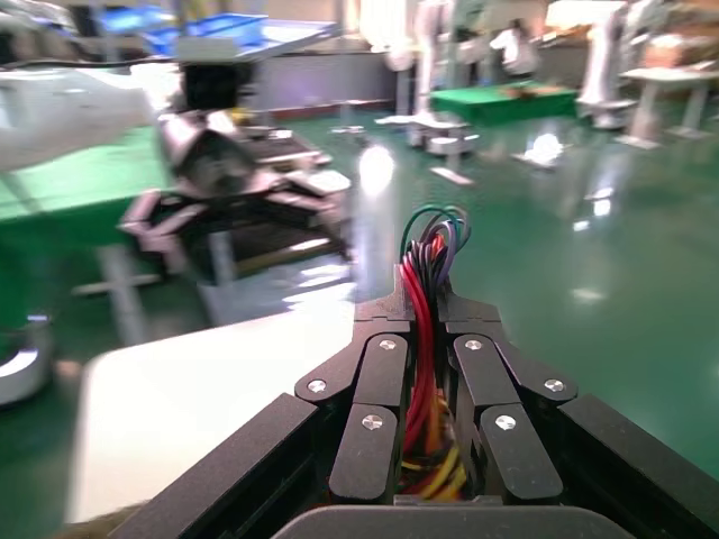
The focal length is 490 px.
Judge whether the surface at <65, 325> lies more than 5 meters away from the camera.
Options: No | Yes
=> No
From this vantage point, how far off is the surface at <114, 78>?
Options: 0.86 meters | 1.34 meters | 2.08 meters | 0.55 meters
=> 0.55 meters
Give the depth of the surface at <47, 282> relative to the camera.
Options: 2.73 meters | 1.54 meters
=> 2.73 meters
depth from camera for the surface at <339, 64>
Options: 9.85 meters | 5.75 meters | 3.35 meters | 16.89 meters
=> 5.75 meters
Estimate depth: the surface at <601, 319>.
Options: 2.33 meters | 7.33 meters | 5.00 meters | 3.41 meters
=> 2.33 meters
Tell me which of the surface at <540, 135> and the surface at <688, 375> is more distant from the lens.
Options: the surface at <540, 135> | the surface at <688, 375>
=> the surface at <540, 135>
